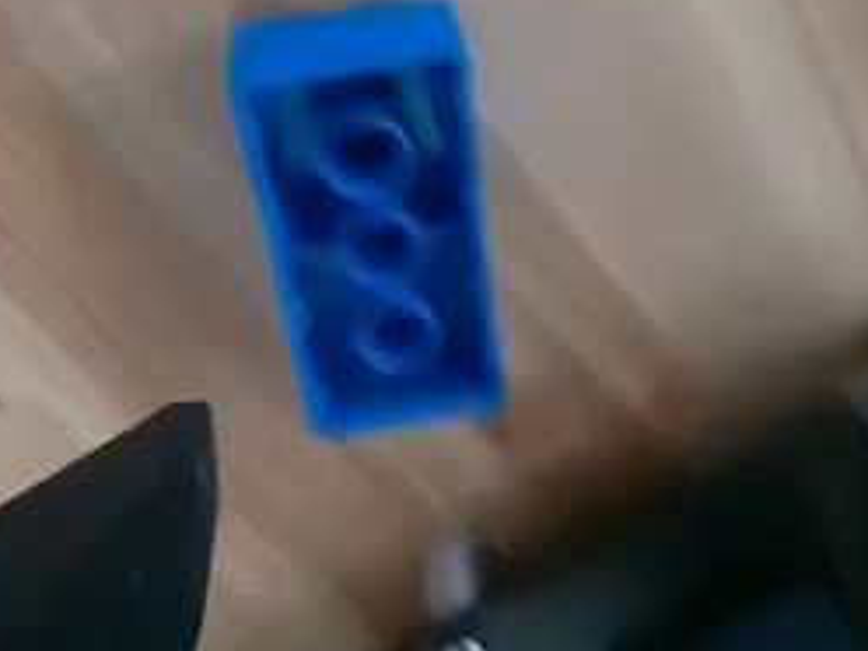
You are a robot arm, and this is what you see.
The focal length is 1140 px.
1. How much jaw opening does the blue block require (cm)? Answer in JSON.
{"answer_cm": 3.2}
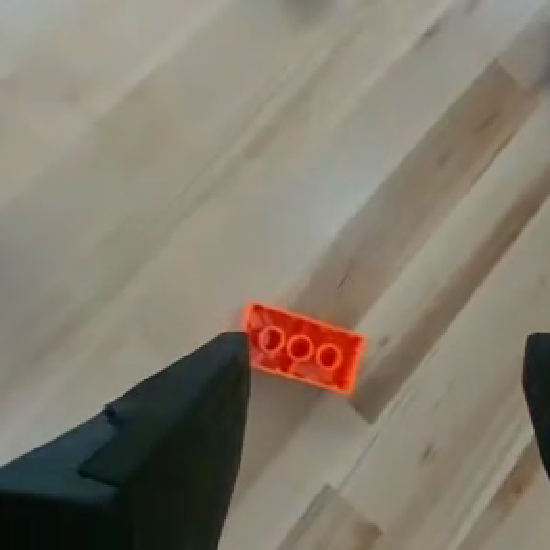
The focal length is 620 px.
2. How much jaw opening does the red-orange block located at (x=305, y=349) require (cm)? Answer in JSON.
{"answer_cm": 3.0}
